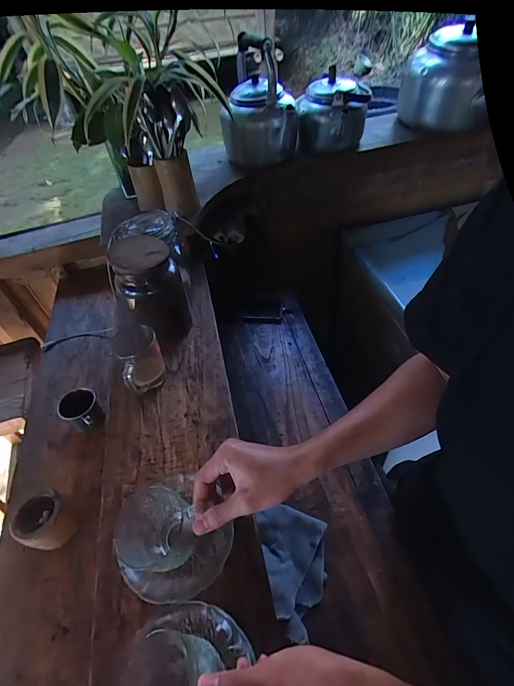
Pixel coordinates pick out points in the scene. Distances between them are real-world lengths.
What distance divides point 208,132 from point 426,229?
27.99 inches

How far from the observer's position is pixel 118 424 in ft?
1.798

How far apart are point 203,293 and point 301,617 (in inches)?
22.76

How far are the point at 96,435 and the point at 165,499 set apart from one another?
0.358m

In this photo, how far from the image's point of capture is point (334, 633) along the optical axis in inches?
19.08

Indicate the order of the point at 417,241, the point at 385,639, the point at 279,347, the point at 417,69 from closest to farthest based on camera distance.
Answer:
the point at 385,639 < the point at 279,347 < the point at 417,69 < the point at 417,241

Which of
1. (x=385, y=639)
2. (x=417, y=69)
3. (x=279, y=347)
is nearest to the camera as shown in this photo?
(x=385, y=639)

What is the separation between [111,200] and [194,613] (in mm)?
838

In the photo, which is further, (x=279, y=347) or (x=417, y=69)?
(x=417, y=69)

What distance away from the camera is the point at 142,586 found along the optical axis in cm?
39.5

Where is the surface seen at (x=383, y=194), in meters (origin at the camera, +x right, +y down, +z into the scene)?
(0.404, -0.473, 1.132)

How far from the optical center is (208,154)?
96.7cm

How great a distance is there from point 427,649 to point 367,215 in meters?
1.082

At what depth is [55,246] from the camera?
99.8 centimetres

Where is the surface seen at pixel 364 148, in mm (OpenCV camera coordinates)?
(288, -524, 952)

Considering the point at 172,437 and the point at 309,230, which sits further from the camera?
the point at 309,230

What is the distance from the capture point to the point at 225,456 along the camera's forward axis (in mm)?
389

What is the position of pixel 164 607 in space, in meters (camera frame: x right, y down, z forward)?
(-0.097, 0.277, 0.372)

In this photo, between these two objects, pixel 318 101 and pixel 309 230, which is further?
pixel 309 230

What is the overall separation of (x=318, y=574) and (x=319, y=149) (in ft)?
3.028

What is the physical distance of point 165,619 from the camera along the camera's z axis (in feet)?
1.181

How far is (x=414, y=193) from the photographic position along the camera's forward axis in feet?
3.847

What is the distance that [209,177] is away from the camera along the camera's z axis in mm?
900
